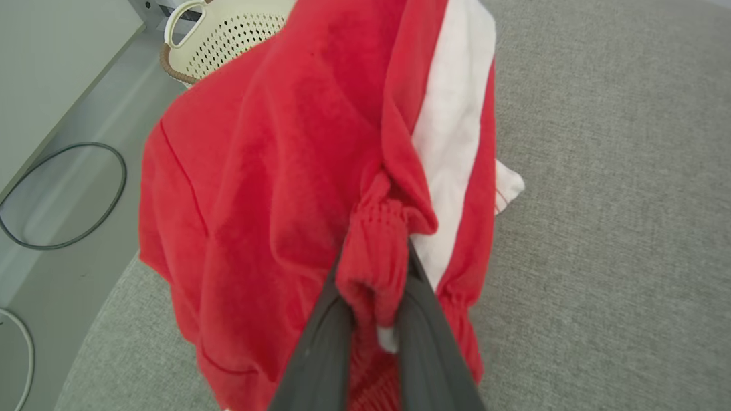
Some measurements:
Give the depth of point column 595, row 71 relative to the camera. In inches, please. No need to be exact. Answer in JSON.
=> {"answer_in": 8}
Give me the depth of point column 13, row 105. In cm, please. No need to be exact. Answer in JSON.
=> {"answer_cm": 46}
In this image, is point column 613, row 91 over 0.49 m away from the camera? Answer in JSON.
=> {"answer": false}
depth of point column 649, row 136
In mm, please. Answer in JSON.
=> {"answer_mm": 185}
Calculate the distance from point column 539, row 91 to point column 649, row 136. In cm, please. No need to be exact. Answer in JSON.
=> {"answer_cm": 7}
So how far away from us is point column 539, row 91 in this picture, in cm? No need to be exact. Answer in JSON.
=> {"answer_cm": 20}
